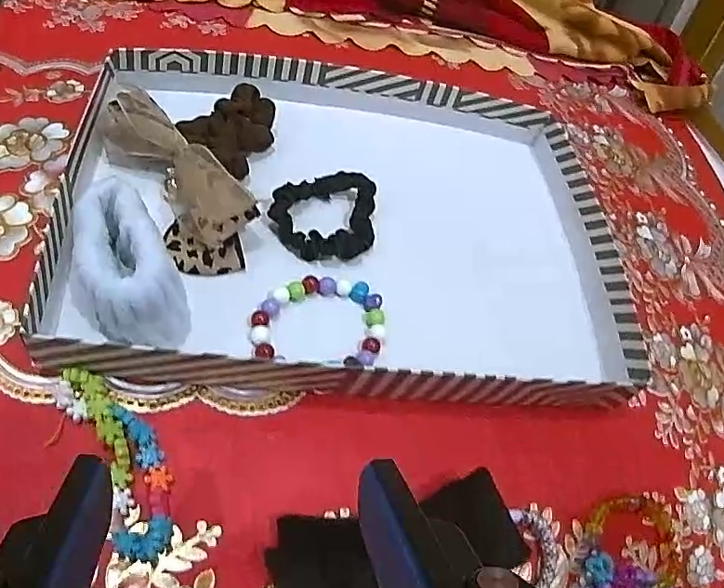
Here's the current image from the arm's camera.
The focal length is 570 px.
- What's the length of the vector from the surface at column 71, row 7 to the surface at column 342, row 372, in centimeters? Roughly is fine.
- 42 cm.
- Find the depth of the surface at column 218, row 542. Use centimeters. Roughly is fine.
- 23 cm.
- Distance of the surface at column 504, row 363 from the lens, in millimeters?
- 319 mm.
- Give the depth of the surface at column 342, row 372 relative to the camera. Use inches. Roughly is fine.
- 10 in.
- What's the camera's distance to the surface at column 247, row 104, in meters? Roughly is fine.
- 0.34 m.
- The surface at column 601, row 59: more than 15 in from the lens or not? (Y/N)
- Y.
